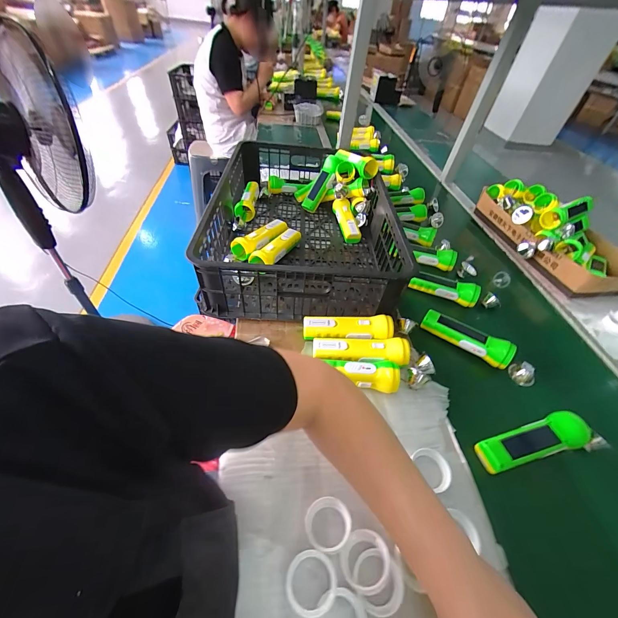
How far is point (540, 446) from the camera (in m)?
0.396
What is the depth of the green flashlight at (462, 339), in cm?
54.6
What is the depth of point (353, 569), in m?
0.312
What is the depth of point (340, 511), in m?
0.335
